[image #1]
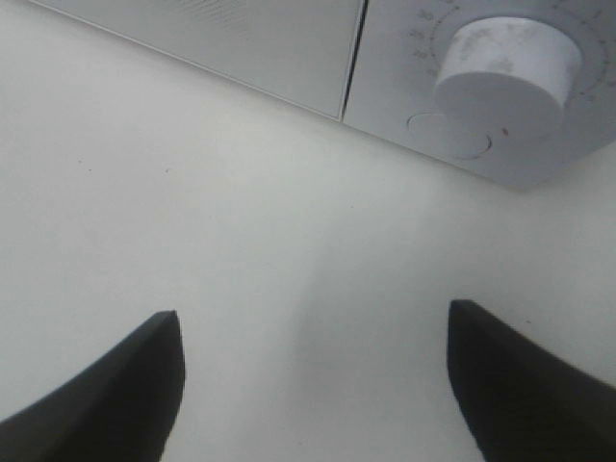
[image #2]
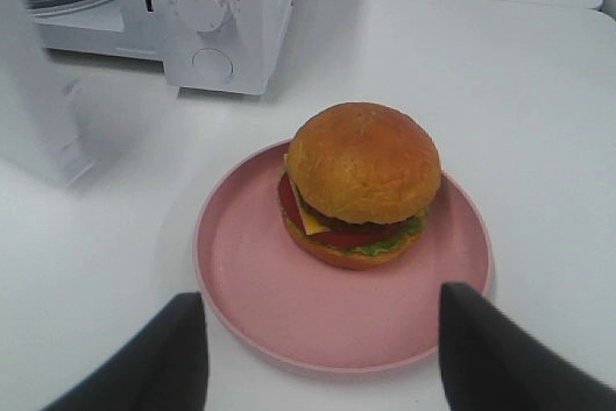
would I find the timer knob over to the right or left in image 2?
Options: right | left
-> left
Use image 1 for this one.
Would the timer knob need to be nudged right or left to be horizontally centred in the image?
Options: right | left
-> left
